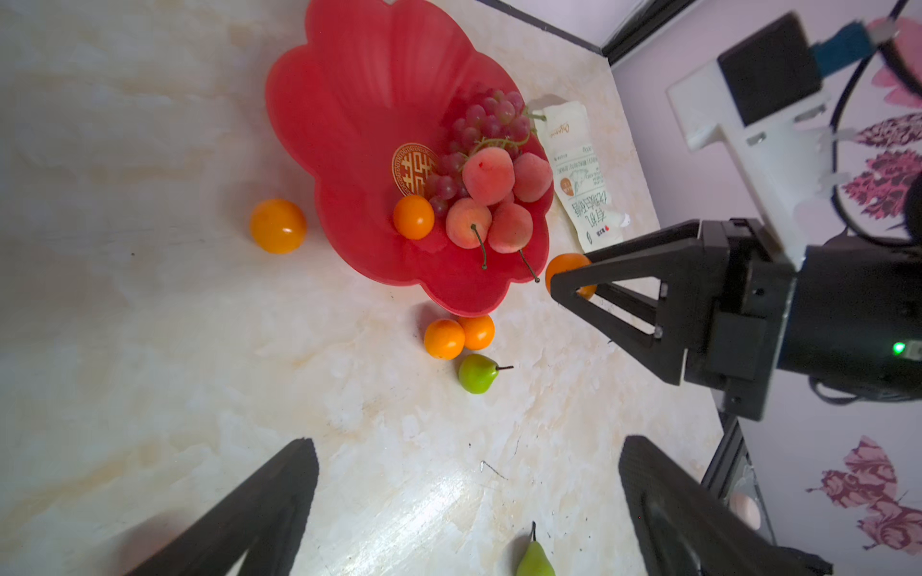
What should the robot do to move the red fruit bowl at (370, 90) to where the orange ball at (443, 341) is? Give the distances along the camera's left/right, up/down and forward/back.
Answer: 6.5 centimeters right / 19.4 centimeters down / 2.6 centimeters back.
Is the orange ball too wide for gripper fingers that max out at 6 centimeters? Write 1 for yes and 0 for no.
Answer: 0
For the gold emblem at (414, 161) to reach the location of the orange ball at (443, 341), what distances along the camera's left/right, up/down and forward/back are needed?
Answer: 3.0 centimeters right / 14.5 centimeters down / 4.9 centimeters back.
